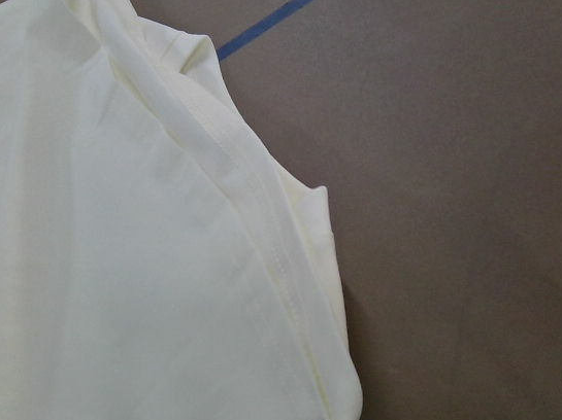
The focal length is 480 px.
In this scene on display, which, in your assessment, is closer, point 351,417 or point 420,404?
point 351,417

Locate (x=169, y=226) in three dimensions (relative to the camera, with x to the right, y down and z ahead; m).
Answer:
(-0.058, 0.009, 0.249)

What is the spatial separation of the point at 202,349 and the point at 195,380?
0.014 m

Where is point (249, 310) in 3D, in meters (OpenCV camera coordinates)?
(-0.014, 0.045, 0.216)

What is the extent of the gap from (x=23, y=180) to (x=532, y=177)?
281mm

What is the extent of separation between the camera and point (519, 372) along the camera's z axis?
7.88 inches

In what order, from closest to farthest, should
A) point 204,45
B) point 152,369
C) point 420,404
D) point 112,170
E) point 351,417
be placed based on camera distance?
point 351,417, point 420,404, point 152,369, point 112,170, point 204,45

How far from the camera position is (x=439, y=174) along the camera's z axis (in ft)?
0.785

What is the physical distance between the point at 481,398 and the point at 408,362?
3.2cm

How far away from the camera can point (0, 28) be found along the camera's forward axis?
0.352 metres

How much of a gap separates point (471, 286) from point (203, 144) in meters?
0.150

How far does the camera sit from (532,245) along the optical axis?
0.216 metres

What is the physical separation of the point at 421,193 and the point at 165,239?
0.133 metres

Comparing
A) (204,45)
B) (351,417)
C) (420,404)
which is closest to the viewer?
(351,417)

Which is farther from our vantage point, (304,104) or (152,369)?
(304,104)

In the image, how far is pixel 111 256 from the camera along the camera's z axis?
257mm

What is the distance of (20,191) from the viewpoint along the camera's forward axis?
0.285 metres

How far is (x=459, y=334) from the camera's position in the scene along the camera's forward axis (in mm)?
212

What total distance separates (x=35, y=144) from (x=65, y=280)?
91mm

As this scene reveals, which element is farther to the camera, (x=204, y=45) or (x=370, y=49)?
(x=204, y=45)

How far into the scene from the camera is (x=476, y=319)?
0.695 ft

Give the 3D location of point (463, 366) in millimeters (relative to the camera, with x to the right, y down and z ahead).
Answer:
(79, 68, 207)

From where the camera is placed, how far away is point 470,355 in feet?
0.681
